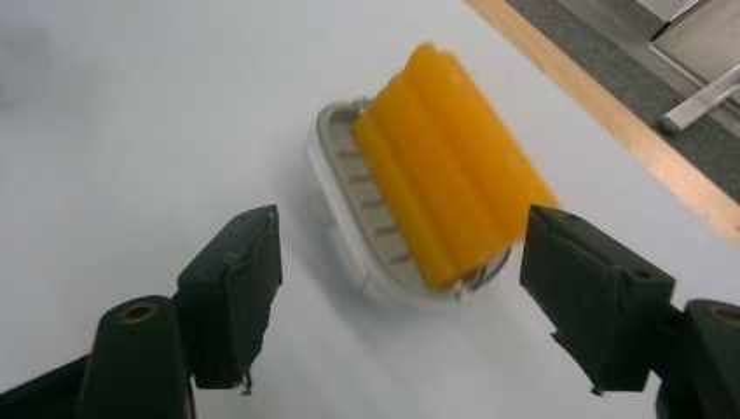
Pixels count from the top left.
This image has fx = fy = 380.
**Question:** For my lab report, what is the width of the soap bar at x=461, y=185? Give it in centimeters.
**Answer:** I'd say 6.9 centimeters.

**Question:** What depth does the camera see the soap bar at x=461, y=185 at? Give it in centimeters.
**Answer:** Around 18.0 centimeters.

